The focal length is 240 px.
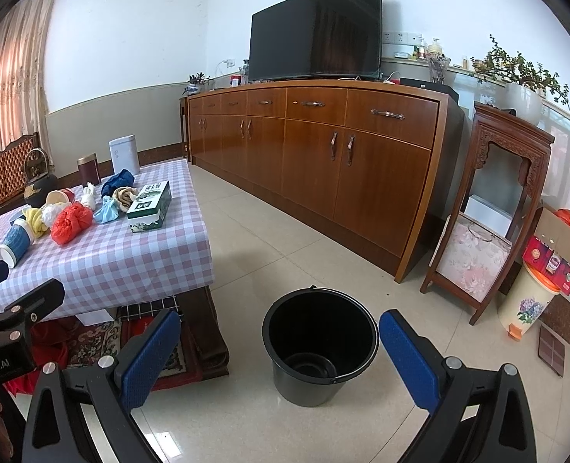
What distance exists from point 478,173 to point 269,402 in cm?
125.0

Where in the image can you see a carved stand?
[532, 162]

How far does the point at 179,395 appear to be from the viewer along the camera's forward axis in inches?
18.79

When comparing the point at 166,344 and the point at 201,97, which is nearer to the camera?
the point at 166,344

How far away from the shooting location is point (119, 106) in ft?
6.278

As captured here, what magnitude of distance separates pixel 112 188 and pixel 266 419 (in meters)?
0.670

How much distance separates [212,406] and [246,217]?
1.027 metres

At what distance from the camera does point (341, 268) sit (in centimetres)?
98.3

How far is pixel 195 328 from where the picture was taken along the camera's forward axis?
1.502ft

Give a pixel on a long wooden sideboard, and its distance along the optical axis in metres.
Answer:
[315,149], 1.055 metres

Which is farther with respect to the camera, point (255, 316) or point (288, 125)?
point (288, 125)

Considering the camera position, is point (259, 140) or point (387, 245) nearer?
point (387, 245)

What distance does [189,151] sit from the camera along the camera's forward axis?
92.16 inches

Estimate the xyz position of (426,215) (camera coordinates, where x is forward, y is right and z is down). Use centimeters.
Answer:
(76.3, 52.0, -6.4)

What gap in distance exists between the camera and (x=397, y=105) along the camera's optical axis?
68.8cm

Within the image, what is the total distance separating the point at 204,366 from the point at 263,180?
1.174 m

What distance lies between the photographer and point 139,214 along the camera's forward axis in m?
0.312

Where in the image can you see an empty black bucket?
[319, 347]

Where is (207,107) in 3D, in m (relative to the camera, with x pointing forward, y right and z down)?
(1.764, -0.658, -1.070)

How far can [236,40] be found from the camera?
1803 millimetres
